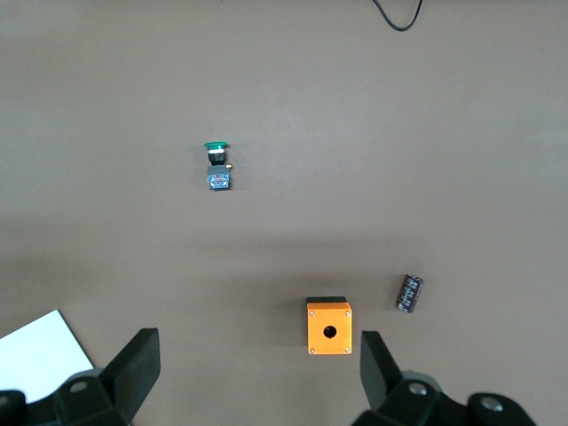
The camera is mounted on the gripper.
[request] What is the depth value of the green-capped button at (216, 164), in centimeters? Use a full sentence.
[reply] In this image, the depth of the green-capped button at (216, 164) is roughly 57.7 centimeters.
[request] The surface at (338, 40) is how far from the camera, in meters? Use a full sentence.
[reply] The camera is separated from the surface at (338, 40) by 0.573 meters.
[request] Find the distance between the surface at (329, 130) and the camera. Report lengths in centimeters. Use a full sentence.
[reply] The depth of the surface at (329, 130) is 59.0 centimeters.
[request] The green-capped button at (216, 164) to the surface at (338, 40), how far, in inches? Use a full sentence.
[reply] The distance of the green-capped button at (216, 164) from the surface at (338, 40) is about 11.5 inches.
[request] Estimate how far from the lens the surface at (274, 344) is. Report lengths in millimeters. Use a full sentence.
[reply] From the lens, the surface at (274, 344) is about 635 millimeters away.
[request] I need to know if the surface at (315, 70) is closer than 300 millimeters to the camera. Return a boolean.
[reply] False
